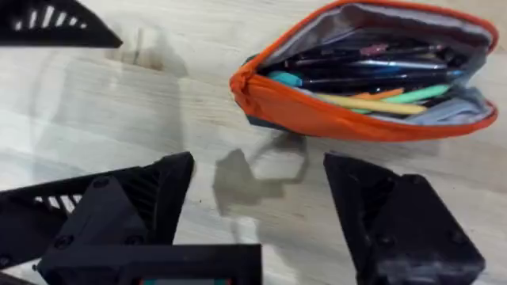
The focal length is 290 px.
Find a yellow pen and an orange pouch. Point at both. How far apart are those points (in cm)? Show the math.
Yellow pen: at (405, 109), depth ≈ 26.7 cm
Orange pouch: at (279, 107), depth ≈ 24.7 cm
Offset across the image ≈ 11.9 cm
Depth offset = 26.7 − 24.7 = 2.0 cm
Total distance = √(offset across the image² + depth offset²) = √(11.9² + 2.0²) = 12.1 cm
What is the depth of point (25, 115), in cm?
36.6
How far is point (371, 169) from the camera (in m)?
0.15
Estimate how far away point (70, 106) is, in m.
0.36
